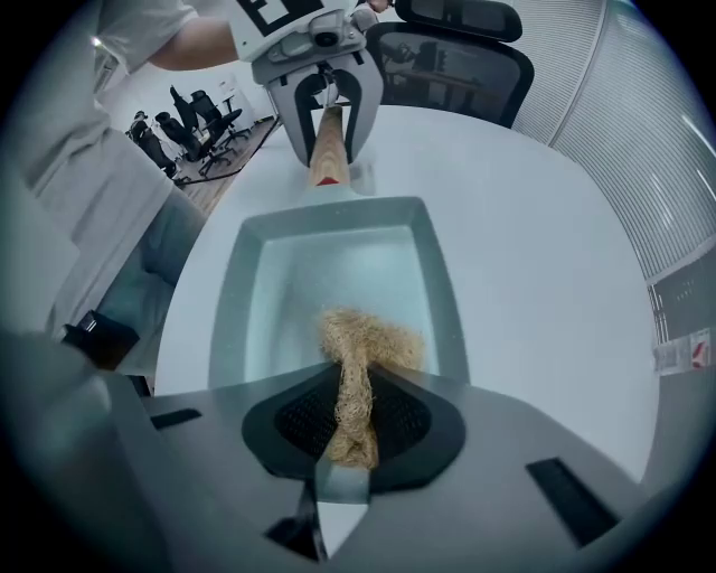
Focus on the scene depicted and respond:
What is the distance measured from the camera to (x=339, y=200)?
0.128 metres

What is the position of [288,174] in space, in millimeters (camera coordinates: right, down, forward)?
(-106, -159, 214)

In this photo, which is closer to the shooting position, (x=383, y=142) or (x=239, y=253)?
(x=239, y=253)

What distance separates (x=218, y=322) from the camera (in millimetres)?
107

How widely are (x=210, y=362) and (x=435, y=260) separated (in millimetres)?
185

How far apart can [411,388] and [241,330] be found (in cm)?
13.6

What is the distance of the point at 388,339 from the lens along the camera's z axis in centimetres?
11.5

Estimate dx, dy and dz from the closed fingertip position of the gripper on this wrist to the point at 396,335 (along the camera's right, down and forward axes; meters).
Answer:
(0.033, -0.016, 0.009)

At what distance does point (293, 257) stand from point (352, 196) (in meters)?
0.075

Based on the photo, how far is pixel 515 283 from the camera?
13.0 centimetres

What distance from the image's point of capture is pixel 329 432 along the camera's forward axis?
0.260ft

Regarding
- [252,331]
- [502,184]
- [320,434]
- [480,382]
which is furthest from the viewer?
[502,184]

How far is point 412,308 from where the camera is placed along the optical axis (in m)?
0.127

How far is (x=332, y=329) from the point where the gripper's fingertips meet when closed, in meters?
0.025

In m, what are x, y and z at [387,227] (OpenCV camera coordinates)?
(0.025, -0.051, 0.152)

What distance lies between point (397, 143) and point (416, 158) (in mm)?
52

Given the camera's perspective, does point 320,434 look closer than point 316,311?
Yes

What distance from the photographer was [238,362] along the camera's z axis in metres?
0.115

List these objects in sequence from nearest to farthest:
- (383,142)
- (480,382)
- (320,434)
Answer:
(320,434), (480,382), (383,142)

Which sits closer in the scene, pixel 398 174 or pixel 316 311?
pixel 316 311

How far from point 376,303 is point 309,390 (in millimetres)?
79

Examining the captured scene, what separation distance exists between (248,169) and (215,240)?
15.6 cm

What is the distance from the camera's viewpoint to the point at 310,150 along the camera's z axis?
141 millimetres

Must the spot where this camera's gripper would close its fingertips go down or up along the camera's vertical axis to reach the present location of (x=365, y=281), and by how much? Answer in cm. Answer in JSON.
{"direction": "up", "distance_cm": 5.4}

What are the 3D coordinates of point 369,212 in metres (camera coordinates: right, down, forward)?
(0.008, -0.059, 0.137)

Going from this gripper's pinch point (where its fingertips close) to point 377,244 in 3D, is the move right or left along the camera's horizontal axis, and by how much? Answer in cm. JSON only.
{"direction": "right", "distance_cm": 2.2}

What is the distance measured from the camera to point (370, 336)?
116 millimetres
